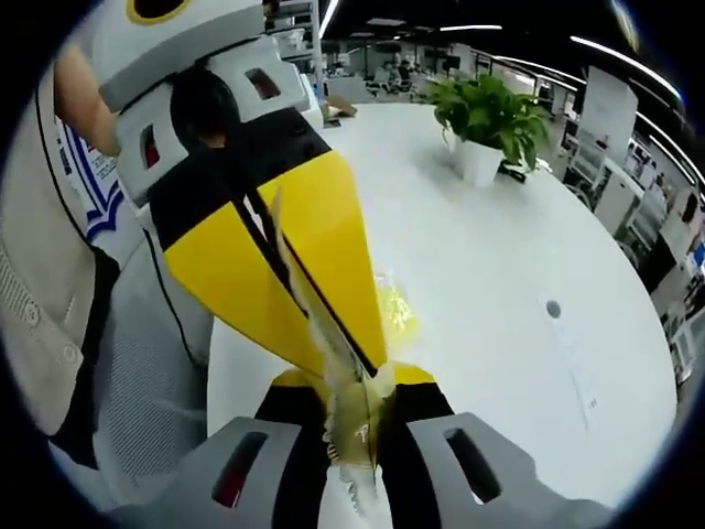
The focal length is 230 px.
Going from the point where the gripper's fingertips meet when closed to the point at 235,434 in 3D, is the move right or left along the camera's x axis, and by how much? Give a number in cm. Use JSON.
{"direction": "left", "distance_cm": 4.6}

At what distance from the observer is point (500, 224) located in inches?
18.50

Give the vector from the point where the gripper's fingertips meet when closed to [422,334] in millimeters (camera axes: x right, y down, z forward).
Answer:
(88, 51, 186)

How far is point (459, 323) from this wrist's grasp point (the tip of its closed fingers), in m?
0.25

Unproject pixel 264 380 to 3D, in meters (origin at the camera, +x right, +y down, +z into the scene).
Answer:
(-0.122, 0.165, 0.274)

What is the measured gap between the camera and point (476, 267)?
389 mm

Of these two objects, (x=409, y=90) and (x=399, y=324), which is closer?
(x=399, y=324)

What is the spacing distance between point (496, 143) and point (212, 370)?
761mm

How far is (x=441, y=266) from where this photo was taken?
39.6 cm

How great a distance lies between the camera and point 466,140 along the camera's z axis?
506 mm

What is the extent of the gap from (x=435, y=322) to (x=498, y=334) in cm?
10.8

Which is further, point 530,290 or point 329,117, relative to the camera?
point 329,117

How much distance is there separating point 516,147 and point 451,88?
231 millimetres

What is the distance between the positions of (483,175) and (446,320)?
46.9 cm

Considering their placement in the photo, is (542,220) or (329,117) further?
(329,117)

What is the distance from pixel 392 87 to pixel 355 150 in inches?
210.94

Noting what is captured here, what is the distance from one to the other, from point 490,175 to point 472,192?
0.336ft

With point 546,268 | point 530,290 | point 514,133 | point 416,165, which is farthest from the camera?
point 416,165

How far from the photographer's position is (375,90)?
446.0cm

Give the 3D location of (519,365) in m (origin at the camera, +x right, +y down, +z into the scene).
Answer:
(0.249, 0.157, 0.258)

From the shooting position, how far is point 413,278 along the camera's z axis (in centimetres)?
38.1

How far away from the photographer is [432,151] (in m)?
0.75

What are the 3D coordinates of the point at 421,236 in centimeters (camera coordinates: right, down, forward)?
(13.5, -4.9, 44.9)

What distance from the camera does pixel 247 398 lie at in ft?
0.83

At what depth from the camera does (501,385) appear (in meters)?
0.24

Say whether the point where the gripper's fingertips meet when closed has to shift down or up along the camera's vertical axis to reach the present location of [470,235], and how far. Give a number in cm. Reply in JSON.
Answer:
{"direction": "up", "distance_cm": 10.9}

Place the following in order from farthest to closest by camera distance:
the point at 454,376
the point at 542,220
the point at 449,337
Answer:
the point at 542,220 → the point at 449,337 → the point at 454,376
